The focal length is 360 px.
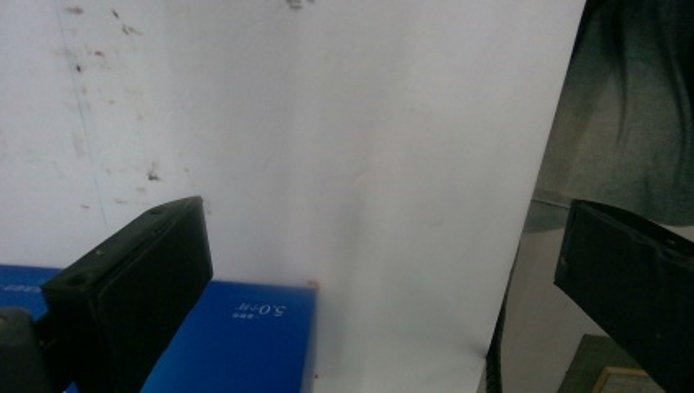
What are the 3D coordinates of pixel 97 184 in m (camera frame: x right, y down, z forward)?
(-0.172, -0.009, 0.242)

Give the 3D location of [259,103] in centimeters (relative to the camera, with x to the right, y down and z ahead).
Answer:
(-5.5, -5.8, 22.1)

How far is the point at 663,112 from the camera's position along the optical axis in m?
0.305

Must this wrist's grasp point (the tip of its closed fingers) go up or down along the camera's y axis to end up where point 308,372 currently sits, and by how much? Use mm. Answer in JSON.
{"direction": "down", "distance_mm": 106}

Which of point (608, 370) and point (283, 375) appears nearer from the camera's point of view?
point (283, 375)

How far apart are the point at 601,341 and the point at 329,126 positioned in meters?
1.247

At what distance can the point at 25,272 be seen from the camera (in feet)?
0.853

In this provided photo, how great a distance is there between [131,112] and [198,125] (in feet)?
0.140

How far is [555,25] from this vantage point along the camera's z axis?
20.1 cm

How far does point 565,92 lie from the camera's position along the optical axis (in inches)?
12.98

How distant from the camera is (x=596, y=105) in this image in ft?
1.048

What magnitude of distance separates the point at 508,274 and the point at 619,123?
17.7 cm

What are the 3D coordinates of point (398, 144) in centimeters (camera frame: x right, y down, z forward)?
(3.3, -3.3, 22.8)

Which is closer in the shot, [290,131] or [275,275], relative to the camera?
[290,131]

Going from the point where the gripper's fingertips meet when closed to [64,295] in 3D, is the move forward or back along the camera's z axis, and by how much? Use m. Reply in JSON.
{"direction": "back", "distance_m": 0.059}

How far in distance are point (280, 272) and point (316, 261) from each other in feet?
0.095

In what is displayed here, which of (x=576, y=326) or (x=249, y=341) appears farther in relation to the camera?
(x=576, y=326)

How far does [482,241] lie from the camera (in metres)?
0.252

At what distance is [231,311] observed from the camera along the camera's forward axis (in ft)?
0.786

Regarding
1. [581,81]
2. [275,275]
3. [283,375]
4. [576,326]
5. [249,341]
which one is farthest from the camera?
[576,326]

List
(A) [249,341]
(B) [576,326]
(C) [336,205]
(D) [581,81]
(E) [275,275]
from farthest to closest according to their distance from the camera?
1. (B) [576,326]
2. (D) [581,81]
3. (E) [275,275]
4. (C) [336,205]
5. (A) [249,341]

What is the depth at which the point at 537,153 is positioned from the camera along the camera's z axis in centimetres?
22.8

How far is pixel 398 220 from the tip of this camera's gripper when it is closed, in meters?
0.137

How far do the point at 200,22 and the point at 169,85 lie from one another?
43 millimetres

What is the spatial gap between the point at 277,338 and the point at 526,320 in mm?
1044

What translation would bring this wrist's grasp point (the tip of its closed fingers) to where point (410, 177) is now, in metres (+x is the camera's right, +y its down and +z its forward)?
(0.032, -0.020, 0.123)

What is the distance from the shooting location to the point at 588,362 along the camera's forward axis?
1103 mm
